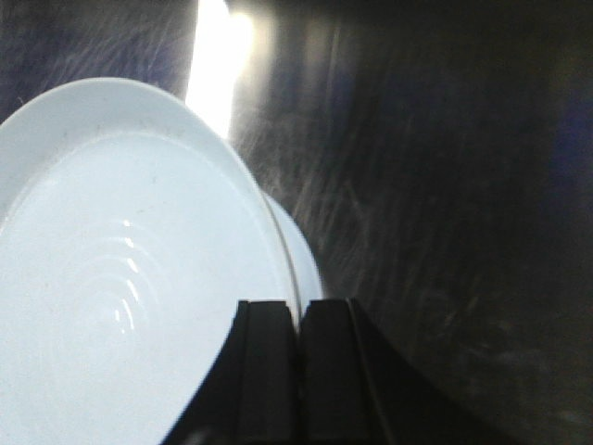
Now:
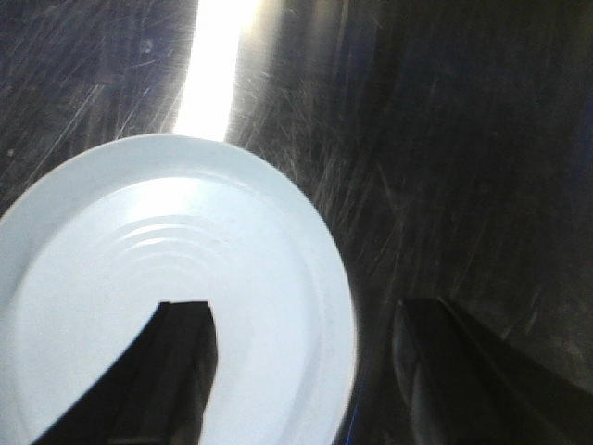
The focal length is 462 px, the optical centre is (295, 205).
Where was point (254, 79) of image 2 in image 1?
[245, 114]
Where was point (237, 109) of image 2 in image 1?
[231, 138]
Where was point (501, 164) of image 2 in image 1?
[447, 179]
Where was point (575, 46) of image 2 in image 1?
[507, 83]
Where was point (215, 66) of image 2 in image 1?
[211, 103]
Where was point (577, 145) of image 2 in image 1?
[508, 162]
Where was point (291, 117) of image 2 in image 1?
[275, 144]
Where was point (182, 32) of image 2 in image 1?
[182, 77]
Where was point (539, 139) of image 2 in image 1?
[478, 158]
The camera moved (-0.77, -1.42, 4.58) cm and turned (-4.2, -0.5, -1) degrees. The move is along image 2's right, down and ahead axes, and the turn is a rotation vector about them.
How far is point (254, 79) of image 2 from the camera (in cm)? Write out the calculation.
Same point in image 1: (245, 114)
Lens distortion: small
Without the rotation = (245, 114) rotated by (4.2, 0.5, 1) degrees = (250, 77)
Parallax in x = 250 - 254 = -4 px, too small to triangulate
Depth ≈ 26.8 cm
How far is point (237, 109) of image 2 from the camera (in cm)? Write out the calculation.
Same point in image 1: (231, 138)
Lens distortion: small
Without the rotation = (231, 138) rotated by (4.2, 0.5, 1) degrees = (236, 102)
Parallax in y = 102 - 109 = -7 px, too small to triangulate
Depth ≈ 26.2 cm
